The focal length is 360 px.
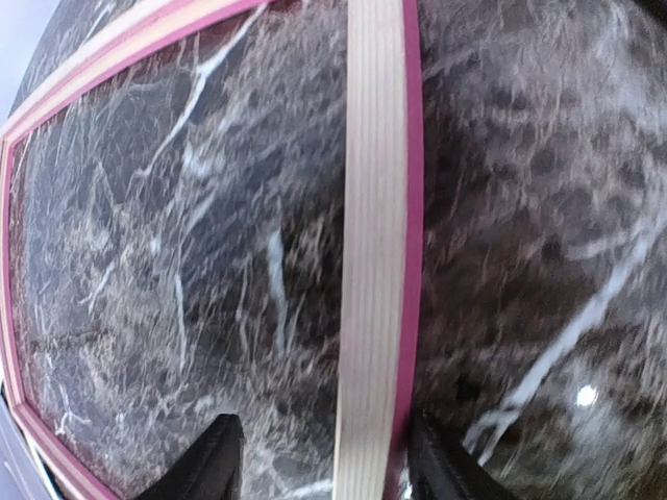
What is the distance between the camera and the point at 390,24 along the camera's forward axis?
0.289ft

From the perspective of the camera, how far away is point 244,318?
12.5 cm

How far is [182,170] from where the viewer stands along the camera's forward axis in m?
0.138

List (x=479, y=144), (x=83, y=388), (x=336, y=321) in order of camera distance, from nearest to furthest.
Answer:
(x=479, y=144), (x=336, y=321), (x=83, y=388)

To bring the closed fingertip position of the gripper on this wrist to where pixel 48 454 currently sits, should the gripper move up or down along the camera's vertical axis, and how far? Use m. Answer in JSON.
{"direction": "down", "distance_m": 0.155}

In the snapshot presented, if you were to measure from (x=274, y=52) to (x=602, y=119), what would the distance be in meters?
0.110

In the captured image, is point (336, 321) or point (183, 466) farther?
point (336, 321)

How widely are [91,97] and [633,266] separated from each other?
27.8cm

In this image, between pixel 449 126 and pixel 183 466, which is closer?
pixel 183 466

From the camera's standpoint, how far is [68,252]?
7.72 inches

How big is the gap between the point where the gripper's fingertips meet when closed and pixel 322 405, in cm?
1.8

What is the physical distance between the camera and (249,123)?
12.2 cm

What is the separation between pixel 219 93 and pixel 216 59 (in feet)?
0.057

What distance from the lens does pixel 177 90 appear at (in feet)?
0.464

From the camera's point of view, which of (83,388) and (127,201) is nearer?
(127,201)

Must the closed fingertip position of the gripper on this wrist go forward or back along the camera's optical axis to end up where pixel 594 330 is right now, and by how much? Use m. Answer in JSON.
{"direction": "back", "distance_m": 0.020}

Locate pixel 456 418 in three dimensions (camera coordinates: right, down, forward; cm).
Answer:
(3.9, 4.9, 9.1)

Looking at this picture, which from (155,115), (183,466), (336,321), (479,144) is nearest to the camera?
(183,466)

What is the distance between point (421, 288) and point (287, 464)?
0.085 m

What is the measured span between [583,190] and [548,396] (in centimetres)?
5.6

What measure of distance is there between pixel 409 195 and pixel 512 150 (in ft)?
0.103

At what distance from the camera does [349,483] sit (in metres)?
0.095

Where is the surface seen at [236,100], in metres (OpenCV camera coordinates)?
(-0.033, -0.057, 0.125)

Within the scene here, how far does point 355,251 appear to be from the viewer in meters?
0.098

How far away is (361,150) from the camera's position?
93 millimetres

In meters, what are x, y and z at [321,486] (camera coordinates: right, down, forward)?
(-0.001, 0.087, 0.112)

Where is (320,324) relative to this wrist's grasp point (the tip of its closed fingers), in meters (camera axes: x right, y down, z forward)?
(-0.002, -0.029, 0.017)
